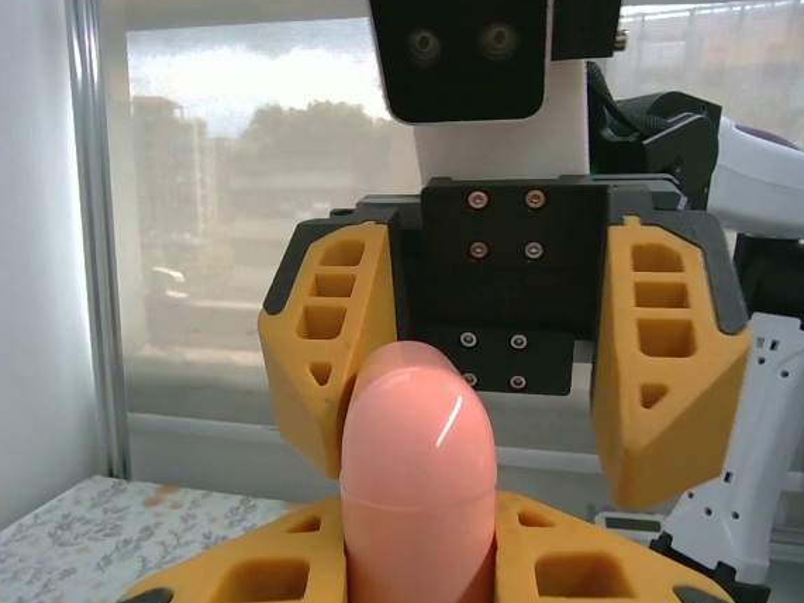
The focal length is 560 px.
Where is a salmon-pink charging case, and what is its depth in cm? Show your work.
Pixel: (417, 452)
Edge pixels: (342, 500), (494, 500)
Size in pixels = 494 - 342 = 152 px
Real size ~ 2.0 cm
Depth = focal length * real size / size in pixels = 560 * 2.0 / 152 = 7.4 cm
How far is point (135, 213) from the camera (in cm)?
84.1
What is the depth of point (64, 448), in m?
0.82
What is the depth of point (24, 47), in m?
0.71
